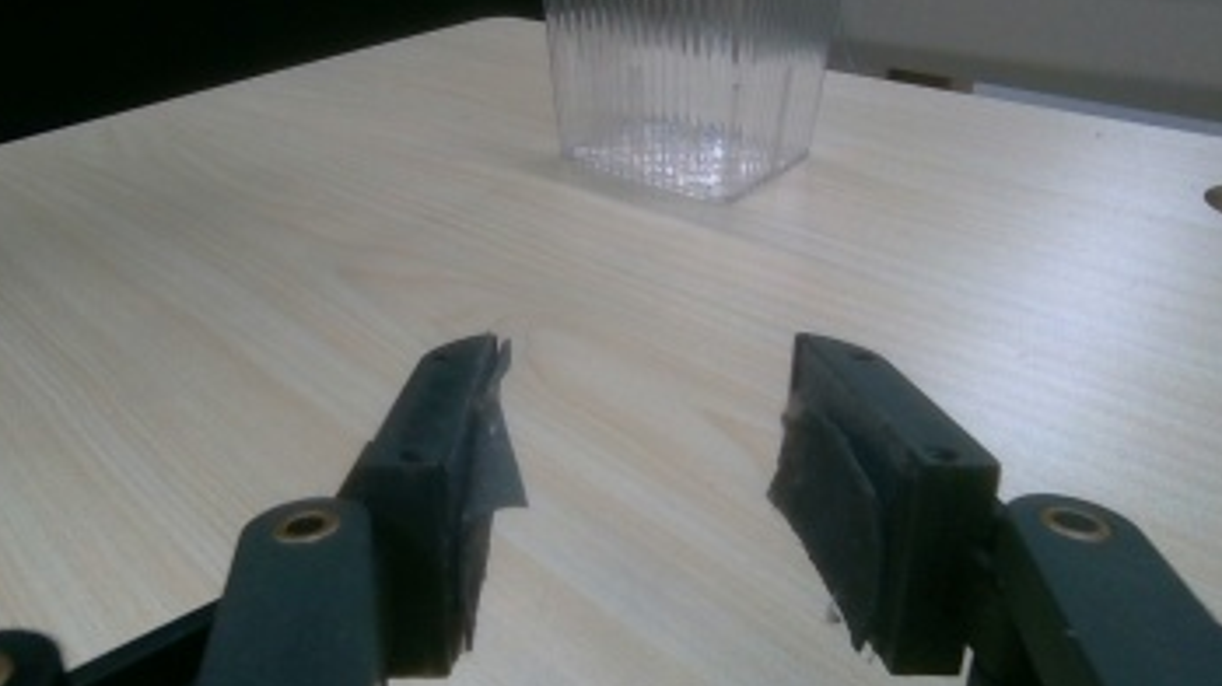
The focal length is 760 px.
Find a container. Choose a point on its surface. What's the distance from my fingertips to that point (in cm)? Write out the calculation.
Where the fingertips would meet: pixel (636, 387), depth ≈ 11.2 cm
Container: pixel (695, 5), depth ≈ 28.9 cm
Forward = object depth − fingertip depth = 28.9 − 11.2 = 17.7 cm
Right of the fingertips ≈ 3.6 cm
Down from the fingertips ≈ -13.5 cm
Distance = √(forward² + right² + down²) = √(17.7² + 3.6² + (-13.5)²) = 22.5 cm
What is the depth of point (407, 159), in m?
0.382
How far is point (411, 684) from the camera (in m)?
0.155
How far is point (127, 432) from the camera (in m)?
0.221
